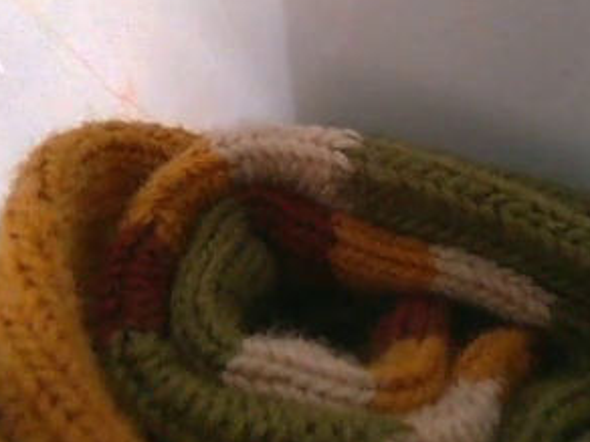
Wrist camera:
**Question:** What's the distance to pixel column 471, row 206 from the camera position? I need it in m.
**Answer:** Approximately 0.062 m

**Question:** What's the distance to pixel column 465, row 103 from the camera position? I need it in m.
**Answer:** Approximately 0.066 m

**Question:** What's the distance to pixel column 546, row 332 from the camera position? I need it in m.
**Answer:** Approximately 0.066 m

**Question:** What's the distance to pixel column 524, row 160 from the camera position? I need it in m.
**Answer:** Approximately 0.065 m

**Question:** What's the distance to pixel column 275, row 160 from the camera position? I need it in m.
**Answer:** Approximately 0.067 m

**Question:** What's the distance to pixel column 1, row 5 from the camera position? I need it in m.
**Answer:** Approximately 0.099 m

